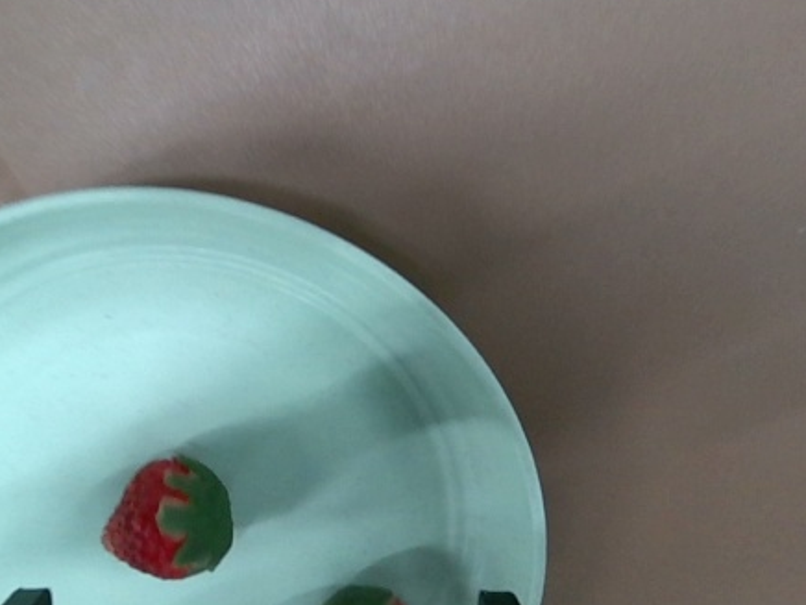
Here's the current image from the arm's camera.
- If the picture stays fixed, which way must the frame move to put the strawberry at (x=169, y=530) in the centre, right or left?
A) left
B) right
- A)
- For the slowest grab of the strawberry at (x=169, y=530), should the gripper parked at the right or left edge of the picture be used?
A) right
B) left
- A)
